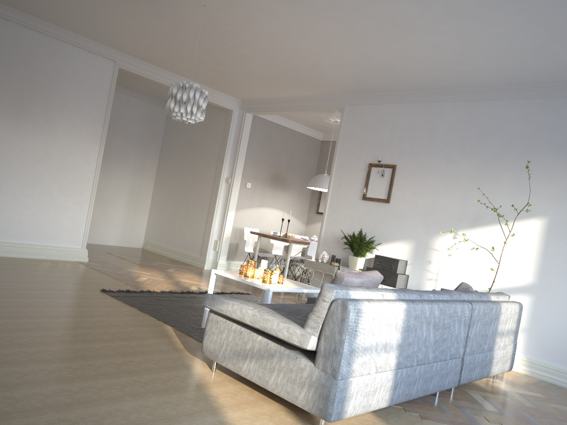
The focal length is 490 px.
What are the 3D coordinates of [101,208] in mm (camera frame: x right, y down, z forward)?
(-3202, -200, 8643)

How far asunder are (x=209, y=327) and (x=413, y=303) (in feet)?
4.13

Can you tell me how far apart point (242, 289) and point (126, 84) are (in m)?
4.21

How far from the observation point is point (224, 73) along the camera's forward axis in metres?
6.52

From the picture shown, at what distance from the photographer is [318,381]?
245cm

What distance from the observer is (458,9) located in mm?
3622

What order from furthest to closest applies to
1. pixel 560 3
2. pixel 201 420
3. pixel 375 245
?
pixel 375 245 > pixel 560 3 > pixel 201 420

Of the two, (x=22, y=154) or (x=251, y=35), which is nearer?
(x=251, y=35)

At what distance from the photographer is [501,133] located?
509cm

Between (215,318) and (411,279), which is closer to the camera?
(215,318)

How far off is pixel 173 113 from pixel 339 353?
9.06ft

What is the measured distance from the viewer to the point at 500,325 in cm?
389

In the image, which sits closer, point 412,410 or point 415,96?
point 412,410

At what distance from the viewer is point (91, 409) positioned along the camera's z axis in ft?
7.46

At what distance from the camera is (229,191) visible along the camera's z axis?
313 inches

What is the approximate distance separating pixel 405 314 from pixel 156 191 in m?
7.21

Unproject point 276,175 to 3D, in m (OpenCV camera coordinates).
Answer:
(-0.13, -0.80, 8.81)

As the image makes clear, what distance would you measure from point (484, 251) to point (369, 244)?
131 cm

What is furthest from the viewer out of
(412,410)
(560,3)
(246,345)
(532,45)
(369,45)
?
(369,45)

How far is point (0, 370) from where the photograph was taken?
253 centimetres

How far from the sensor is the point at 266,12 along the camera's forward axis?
431 centimetres

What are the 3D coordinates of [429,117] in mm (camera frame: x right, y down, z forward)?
(1687, -1188, 5676)

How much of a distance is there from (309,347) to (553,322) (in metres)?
3.16
